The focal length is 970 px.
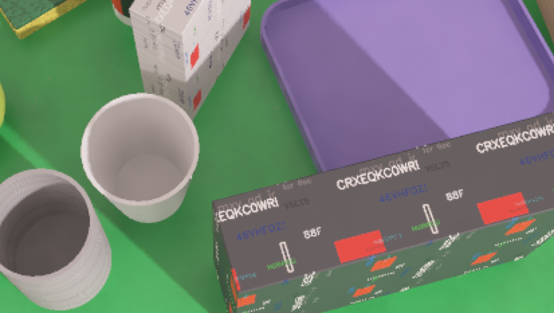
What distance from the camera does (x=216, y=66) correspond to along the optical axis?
0.745 meters

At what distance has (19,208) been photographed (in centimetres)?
67.3

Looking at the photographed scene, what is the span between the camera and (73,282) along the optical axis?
641 mm

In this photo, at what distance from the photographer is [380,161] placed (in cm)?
58.1

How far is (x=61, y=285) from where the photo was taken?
63.2 centimetres

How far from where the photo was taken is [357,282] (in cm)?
63.2

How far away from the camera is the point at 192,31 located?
62.2cm

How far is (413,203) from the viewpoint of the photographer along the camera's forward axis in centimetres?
57.4
